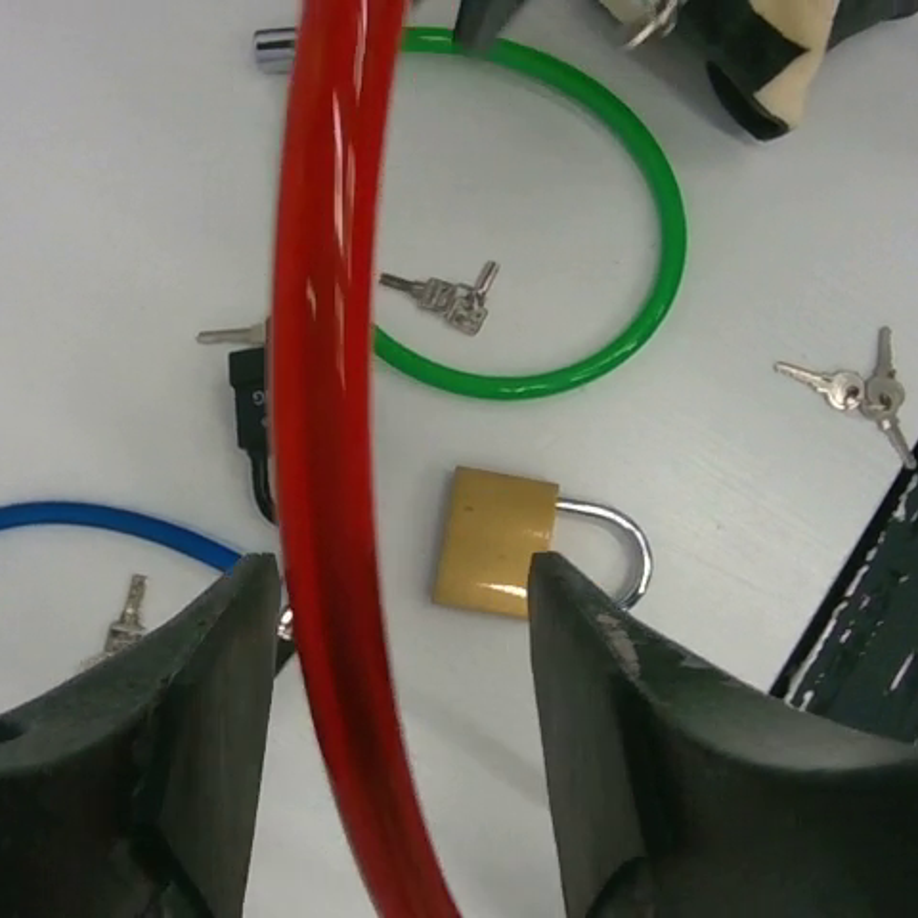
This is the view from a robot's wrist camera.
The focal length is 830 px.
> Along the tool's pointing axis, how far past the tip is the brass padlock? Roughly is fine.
roughly 6 in
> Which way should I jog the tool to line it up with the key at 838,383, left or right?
right
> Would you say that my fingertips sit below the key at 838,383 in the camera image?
yes
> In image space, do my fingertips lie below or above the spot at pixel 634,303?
below
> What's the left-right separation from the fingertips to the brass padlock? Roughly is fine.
right 2 in
